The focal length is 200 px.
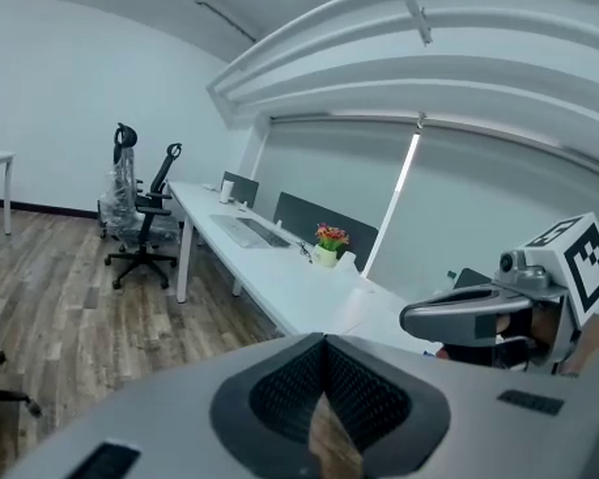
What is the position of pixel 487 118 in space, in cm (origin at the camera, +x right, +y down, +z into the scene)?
(98.8, -66.4, 68.4)

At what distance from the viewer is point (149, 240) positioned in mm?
1333

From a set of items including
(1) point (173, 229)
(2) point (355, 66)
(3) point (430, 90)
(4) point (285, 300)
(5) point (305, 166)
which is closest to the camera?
(4) point (285, 300)

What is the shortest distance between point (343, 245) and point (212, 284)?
1.39 m

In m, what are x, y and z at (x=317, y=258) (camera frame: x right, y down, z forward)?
(0.084, 0.092, 0.950)

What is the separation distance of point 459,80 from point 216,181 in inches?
117.98

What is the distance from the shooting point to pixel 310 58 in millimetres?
1323

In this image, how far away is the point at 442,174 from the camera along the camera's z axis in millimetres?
928

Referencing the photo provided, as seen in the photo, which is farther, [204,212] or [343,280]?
[204,212]

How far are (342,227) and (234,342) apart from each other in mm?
1031

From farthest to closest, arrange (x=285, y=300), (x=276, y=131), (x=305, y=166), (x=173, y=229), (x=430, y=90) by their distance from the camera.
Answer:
(x=276, y=131), (x=305, y=166), (x=173, y=229), (x=430, y=90), (x=285, y=300)

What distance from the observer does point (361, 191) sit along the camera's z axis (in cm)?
131.2

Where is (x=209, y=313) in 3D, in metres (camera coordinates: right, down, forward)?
(-0.690, 0.559, 1.416)

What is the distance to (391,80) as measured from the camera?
98.1 centimetres

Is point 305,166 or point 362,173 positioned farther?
point 305,166

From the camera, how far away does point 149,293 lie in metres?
1.35

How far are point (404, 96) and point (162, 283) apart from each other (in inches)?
86.83

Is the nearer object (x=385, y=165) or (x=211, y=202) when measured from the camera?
(x=385, y=165)

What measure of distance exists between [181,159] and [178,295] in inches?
76.26

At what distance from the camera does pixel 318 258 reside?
946 millimetres

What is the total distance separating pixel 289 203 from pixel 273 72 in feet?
4.87

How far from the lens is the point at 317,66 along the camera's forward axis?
50.58 inches

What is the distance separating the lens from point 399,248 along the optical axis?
43.25 inches
